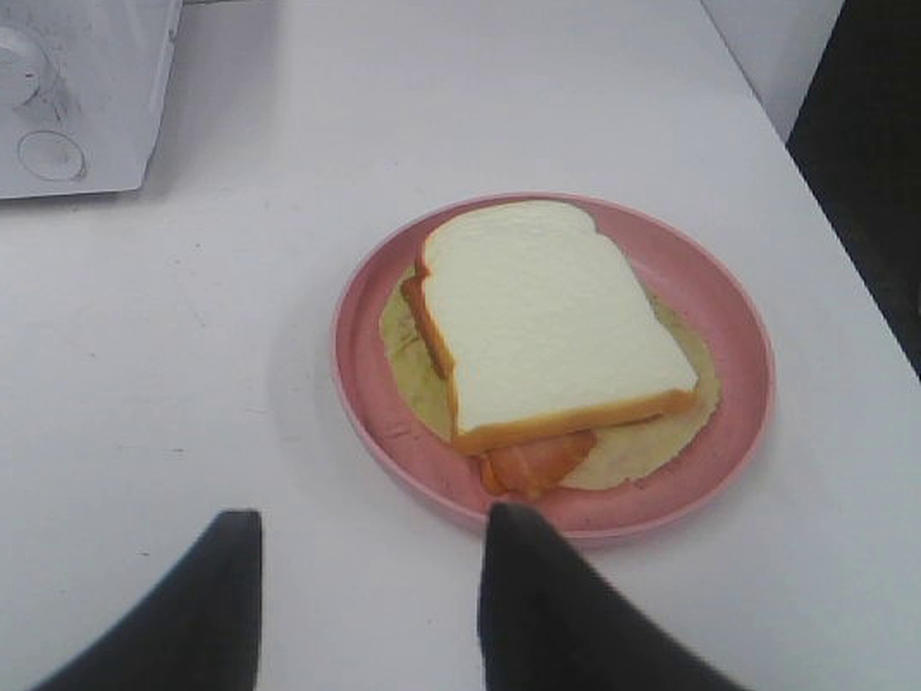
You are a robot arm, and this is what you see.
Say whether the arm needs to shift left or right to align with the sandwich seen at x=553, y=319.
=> Right, no doubt.
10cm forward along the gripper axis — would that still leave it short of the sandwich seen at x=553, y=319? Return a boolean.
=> true
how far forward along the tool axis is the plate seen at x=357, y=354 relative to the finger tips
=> 304mm from the fingertips.
